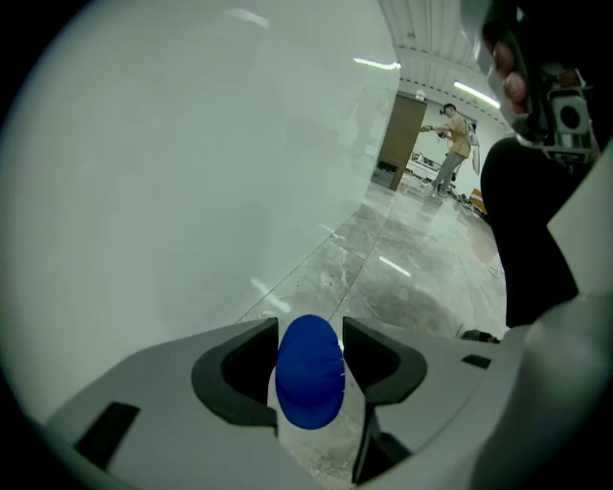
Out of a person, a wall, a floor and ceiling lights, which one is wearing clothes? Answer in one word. Person
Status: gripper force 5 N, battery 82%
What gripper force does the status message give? 5 N
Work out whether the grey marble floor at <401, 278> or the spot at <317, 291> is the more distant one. the grey marble floor at <401, 278>
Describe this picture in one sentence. A fisheye view from a gripper shows a rounded blue object between its dark jaws, with a pale wall, a shiny grey floor and a person standing in the background.
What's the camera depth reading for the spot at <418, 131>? 0.765 metres
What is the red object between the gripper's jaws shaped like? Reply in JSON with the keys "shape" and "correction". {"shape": "rounded, like an oval", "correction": "The object between the jaws is blue, not red."}
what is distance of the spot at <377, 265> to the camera 0.384 metres
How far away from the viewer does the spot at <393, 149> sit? 0.954 metres
